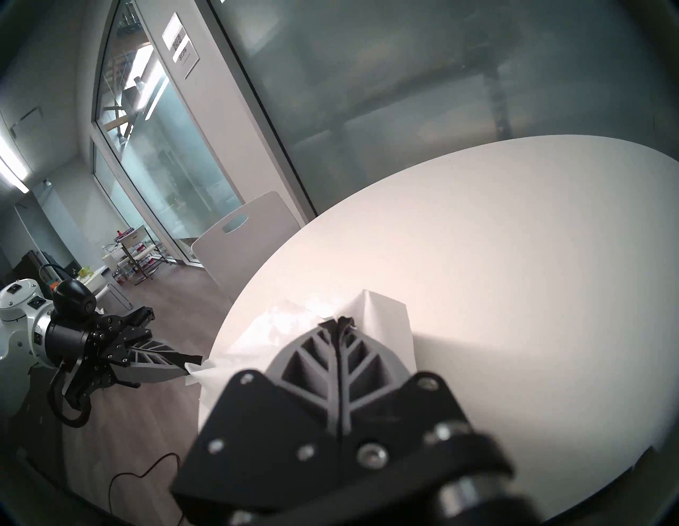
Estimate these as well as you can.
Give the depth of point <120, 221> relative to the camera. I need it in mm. 4966 mm
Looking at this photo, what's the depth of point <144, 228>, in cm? 423.8 cm
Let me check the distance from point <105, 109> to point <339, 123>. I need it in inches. 132.5 in
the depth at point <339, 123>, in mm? 1028 mm
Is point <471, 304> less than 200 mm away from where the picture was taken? Nope
